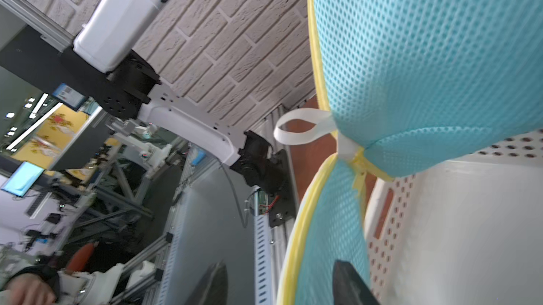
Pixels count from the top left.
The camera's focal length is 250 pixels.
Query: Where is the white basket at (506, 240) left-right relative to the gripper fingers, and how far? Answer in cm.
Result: 24.5 to the right
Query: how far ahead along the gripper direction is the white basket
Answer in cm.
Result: 13.4
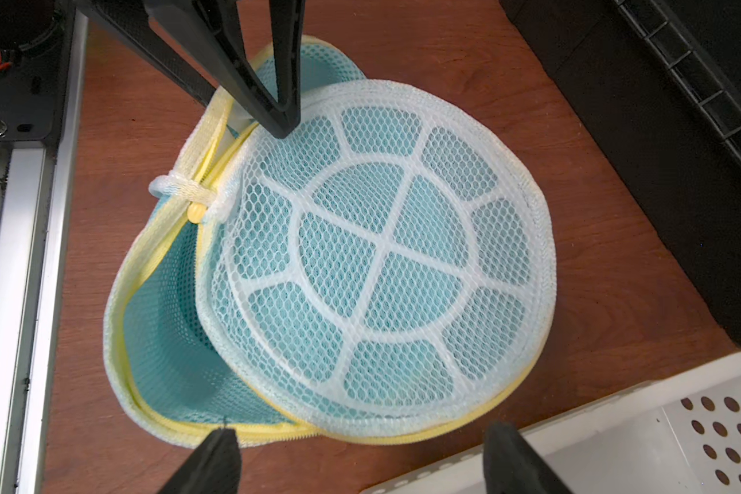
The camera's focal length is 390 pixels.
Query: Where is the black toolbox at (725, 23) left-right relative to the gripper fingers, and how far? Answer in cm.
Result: 23.1 to the right
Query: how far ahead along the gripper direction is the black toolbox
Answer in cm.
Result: 21.7
